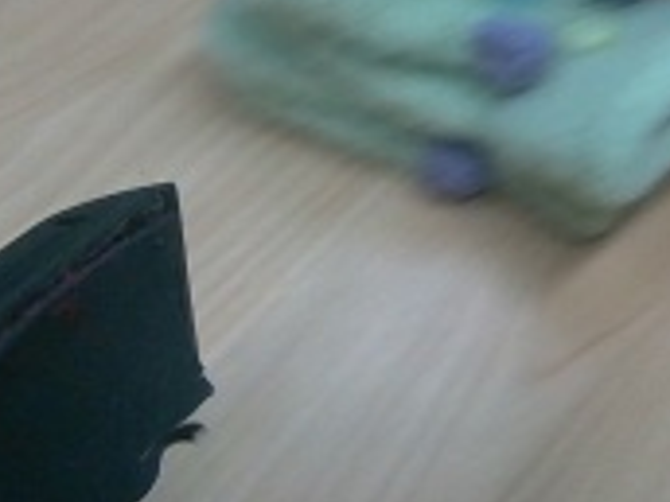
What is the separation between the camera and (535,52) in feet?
0.539

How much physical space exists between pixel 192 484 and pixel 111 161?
3.30 inches

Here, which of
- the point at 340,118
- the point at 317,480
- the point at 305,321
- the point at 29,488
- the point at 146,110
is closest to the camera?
the point at 29,488

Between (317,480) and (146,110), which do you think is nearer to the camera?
(317,480)

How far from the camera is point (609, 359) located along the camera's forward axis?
0.155 meters

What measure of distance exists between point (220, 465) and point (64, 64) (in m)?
0.123

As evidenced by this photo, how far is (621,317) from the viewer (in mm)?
161

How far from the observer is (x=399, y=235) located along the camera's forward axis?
0.181 metres

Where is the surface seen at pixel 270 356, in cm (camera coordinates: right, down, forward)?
(-1.1, 1.9, 16.6)

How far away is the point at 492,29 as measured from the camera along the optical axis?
0.547ft

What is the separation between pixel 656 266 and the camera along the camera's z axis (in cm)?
16.7

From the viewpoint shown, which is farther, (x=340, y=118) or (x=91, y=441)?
(x=340, y=118)

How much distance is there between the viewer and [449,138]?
0.590ft

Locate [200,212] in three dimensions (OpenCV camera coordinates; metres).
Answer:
(-0.027, -0.009, 0.192)

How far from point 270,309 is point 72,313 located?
0.096 m

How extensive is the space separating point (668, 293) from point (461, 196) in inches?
1.91

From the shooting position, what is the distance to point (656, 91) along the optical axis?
0.158 m

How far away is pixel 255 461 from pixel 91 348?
3.08 inches

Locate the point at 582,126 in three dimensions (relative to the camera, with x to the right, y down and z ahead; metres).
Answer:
(0.049, -0.025, 0.163)

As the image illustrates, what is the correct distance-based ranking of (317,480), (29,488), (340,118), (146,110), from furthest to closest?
(146,110)
(340,118)
(317,480)
(29,488)

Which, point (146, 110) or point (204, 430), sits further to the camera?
point (146, 110)

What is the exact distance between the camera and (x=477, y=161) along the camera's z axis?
17.8 cm

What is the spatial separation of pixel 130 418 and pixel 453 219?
10.8cm
